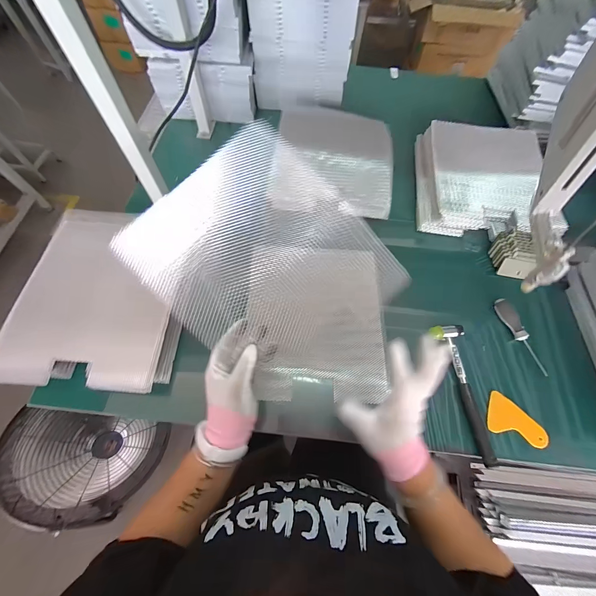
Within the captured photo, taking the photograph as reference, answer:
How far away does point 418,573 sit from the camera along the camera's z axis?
0.24 metres

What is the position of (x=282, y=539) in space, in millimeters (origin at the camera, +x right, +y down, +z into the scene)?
(-15, 229, 253)

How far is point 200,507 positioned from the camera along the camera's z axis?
0.33m

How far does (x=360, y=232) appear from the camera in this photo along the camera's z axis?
1.267 ft

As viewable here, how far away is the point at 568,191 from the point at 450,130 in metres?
0.62

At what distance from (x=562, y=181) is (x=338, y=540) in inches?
15.02

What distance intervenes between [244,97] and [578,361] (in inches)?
38.49

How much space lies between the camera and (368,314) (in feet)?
1.25

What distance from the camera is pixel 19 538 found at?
0.70m

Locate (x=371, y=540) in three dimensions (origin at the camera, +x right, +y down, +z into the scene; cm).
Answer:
(7.3, 24.0, 26.4)

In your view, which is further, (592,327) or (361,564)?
(592,327)

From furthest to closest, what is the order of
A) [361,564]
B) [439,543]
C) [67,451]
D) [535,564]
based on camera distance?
[67,451] > [535,564] > [439,543] > [361,564]

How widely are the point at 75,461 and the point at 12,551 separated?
8.77 inches

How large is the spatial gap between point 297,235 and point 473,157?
0.64 metres

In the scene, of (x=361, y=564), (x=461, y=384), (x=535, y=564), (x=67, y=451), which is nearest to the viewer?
(x=361, y=564)

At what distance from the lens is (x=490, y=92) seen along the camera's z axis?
948 millimetres

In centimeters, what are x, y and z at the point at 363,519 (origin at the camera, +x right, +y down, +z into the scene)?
(6.9, 23.5, 28.3)

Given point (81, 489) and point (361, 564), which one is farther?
point (81, 489)

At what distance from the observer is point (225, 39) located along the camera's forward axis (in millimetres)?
607

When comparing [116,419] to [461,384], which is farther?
[116,419]

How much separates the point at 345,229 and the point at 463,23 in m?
2.16

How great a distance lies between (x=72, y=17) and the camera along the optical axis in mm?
318

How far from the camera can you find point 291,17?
2.038ft
